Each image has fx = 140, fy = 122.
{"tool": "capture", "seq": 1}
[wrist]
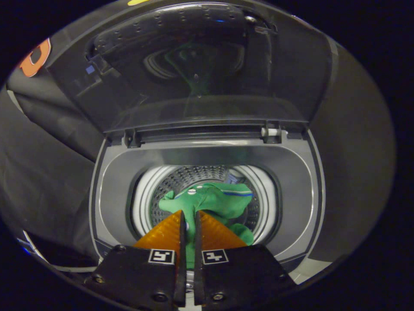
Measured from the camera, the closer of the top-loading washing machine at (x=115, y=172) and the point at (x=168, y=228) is the point at (x=168, y=228).
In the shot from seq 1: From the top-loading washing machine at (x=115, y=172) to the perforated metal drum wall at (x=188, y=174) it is 13 centimeters.
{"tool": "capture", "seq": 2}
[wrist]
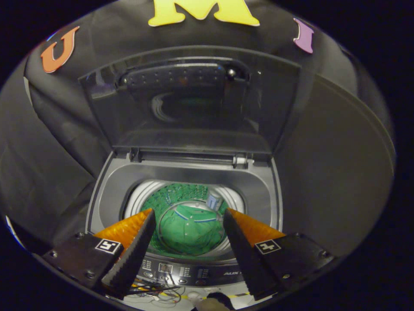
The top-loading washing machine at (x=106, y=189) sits 22 centimeters from the camera.
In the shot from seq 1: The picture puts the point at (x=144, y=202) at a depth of 21 centimeters.
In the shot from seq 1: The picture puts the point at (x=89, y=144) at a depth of 63 centimeters.
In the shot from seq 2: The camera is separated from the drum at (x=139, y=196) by 26 centimeters.
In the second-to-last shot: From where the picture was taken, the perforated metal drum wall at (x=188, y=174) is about 24 centimeters away.
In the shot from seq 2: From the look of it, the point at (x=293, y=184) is 22 centimeters from the camera.
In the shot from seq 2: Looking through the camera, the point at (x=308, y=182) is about 19 centimeters away.
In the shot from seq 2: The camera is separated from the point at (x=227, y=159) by 27 centimeters.
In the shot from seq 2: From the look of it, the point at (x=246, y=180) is 25 centimeters from the camera.
